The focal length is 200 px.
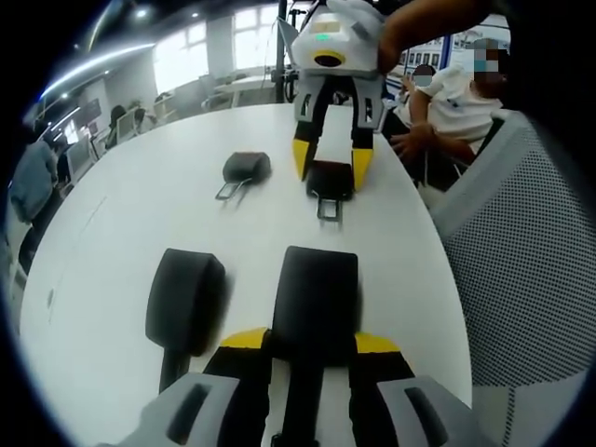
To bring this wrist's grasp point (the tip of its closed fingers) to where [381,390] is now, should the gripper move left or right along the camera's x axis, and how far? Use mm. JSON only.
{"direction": "right", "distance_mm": 23}

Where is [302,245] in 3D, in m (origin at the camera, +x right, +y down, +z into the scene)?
(-0.004, 0.006, 0.168)

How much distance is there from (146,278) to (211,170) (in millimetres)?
175

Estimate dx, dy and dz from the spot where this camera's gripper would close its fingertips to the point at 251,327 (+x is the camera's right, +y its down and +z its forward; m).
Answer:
(-0.041, 0.004, 0.007)

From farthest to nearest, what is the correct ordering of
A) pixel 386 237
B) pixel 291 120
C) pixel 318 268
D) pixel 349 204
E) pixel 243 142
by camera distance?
1. pixel 291 120
2. pixel 243 142
3. pixel 349 204
4. pixel 386 237
5. pixel 318 268

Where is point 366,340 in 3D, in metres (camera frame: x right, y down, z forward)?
(0.031, 0.053, 0.089)

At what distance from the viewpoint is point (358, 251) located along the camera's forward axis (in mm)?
165

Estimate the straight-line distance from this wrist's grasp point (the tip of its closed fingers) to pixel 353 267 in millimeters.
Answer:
48

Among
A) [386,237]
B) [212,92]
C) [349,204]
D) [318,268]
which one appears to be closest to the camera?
[318,268]

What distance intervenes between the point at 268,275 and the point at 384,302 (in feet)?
0.300

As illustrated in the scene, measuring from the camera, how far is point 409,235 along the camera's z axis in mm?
178

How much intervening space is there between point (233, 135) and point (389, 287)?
14.78 inches

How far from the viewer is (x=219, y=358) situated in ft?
0.231

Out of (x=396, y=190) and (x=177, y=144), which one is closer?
(x=396, y=190)

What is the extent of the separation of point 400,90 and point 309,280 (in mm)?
2268

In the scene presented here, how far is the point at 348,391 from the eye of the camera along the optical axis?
0.095 meters

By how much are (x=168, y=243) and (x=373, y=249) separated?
0.661ft

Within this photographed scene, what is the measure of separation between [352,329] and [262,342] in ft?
0.158

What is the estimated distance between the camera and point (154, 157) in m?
0.307

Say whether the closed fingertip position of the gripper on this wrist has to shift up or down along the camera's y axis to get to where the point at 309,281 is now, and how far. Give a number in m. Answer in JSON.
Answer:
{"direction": "up", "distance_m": 0.032}

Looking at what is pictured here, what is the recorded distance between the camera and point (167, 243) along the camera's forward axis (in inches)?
6.52

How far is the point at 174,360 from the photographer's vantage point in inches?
3.74

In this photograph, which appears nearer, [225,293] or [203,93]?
[225,293]

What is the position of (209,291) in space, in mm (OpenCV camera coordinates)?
(-68, 38, 124)

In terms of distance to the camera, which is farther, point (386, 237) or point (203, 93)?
point (203, 93)

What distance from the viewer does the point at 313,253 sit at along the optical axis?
0.127 m

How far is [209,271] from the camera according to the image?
4.91 inches
